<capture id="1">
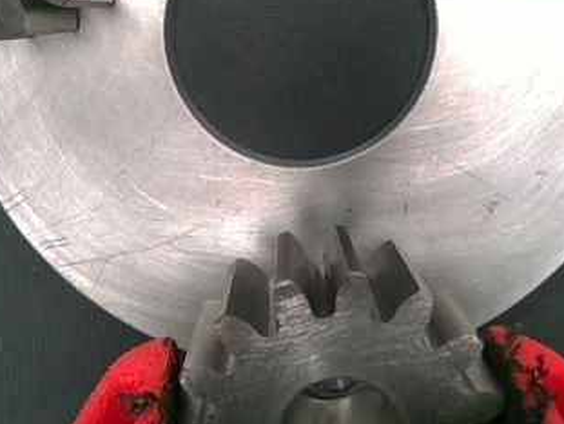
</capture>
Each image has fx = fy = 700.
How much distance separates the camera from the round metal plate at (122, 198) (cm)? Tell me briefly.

That's 13.8 cm.

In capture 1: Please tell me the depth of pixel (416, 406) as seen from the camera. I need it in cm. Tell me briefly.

The camera is 8.6 cm from pixel (416, 406).

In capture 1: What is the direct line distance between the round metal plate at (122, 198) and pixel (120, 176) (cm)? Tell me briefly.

That's roughly 0.4 cm.

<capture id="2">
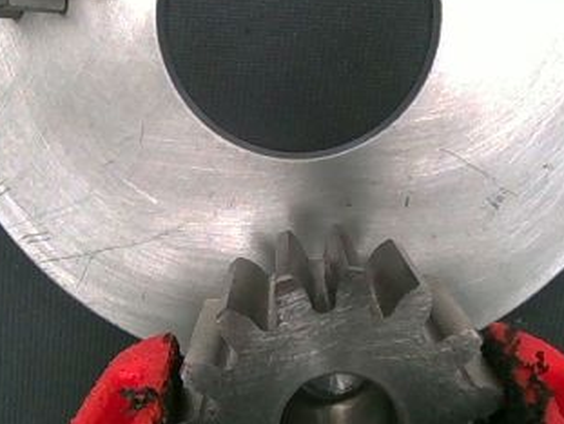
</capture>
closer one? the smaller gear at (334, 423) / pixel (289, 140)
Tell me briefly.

It looks like the smaller gear at (334, 423) is nearer.

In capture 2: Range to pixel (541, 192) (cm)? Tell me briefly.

I'd say 13.0 cm.

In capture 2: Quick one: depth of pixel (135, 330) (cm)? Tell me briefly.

Roughly 13.9 cm from the viewpoint.

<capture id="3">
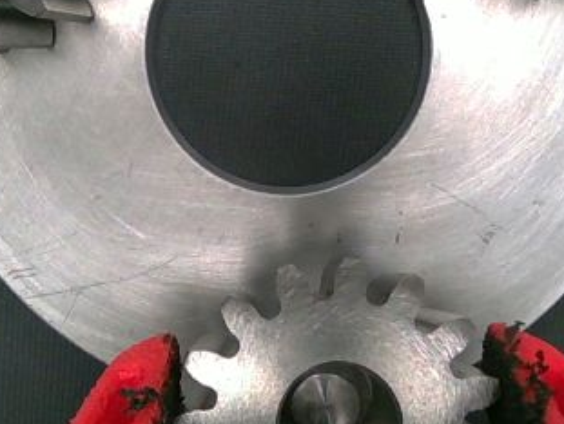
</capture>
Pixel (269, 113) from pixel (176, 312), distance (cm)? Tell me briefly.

Just about 4.2 cm.

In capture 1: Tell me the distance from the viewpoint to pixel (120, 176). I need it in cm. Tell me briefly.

Pixel (120, 176) sits about 13.7 cm away.

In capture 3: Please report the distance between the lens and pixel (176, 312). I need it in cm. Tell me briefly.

13.4 cm, roughly.

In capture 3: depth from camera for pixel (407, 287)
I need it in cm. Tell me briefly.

8.7 cm.

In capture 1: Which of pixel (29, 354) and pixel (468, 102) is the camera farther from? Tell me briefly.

Pixel (29, 354) is the more distant one.

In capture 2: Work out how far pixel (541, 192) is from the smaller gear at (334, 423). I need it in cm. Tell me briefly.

Approximately 6.2 cm.

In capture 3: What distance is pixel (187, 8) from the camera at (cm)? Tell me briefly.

It's about 12.4 cm away.

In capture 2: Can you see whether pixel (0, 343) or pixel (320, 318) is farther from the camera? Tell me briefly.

The more distant is pixel (0, 343).

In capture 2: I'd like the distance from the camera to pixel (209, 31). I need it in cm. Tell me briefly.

Around 12.8 cm.

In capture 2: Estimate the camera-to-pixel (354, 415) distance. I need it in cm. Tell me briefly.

The camera is 9.7 cm from pixel (354, 415).

